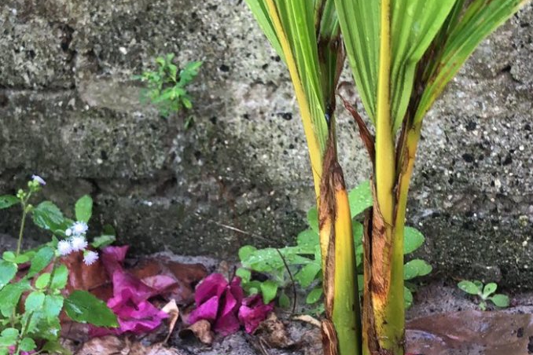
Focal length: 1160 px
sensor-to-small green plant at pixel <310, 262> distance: 86.2 cm
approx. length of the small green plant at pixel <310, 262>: 14.4 cm
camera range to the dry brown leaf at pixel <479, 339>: 85.5 cm
